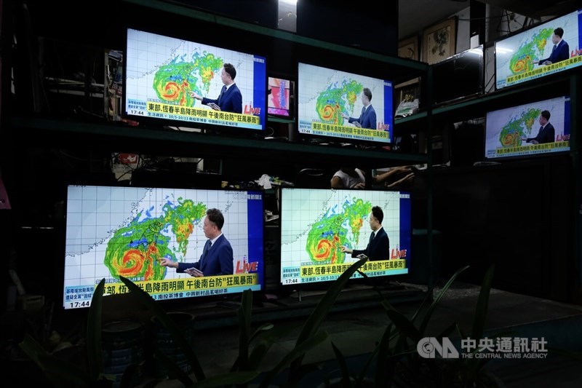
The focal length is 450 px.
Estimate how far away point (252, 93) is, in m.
2.415
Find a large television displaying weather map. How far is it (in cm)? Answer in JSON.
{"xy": [157, 238], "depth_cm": 214.7}
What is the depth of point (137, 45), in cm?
213.9
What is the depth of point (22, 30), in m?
2.155
